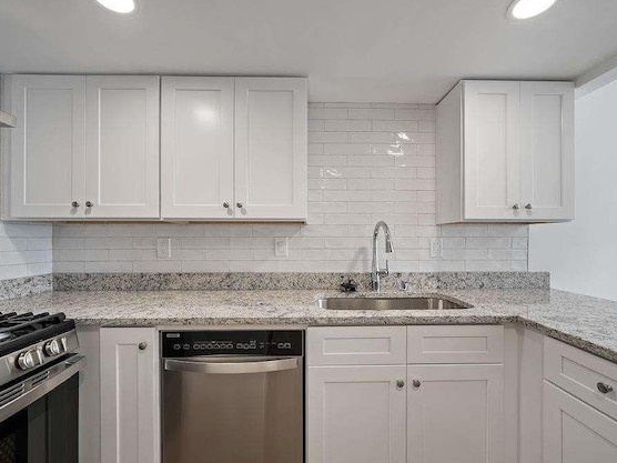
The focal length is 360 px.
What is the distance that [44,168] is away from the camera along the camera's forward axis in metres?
1.99

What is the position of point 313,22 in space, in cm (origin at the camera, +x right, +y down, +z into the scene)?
(2, -88, 152)

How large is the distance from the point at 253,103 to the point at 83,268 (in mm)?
1496

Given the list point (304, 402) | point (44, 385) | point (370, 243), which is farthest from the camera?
point (370, 243)

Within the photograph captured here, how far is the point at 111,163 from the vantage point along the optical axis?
1993 mm

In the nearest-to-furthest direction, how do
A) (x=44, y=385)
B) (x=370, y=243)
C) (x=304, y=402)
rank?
1. (x=44, y=385)
2. (x=304, y=402)
3. (x=370, y=243)

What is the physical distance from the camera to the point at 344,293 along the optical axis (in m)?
2.19

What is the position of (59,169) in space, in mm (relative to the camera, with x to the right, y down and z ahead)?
(-1365, -341, 1987)

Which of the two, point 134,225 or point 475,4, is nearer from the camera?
point 475,4

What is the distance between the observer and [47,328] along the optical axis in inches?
54.4

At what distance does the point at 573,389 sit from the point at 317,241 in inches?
58.4

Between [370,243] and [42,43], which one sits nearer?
[42,43]

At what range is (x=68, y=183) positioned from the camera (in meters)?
1.99

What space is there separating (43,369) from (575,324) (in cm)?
206

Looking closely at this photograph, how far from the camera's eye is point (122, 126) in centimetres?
199

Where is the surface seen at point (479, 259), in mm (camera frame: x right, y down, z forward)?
(1144, 185, 2409)

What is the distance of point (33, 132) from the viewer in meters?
1.98

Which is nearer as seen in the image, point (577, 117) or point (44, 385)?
point (44, 385)

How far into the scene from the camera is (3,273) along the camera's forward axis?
199 centimetres

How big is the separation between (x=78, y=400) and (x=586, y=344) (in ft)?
6.56

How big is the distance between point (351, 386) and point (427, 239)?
1169mm

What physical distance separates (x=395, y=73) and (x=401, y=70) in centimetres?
4

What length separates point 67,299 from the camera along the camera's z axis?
2.00 metres
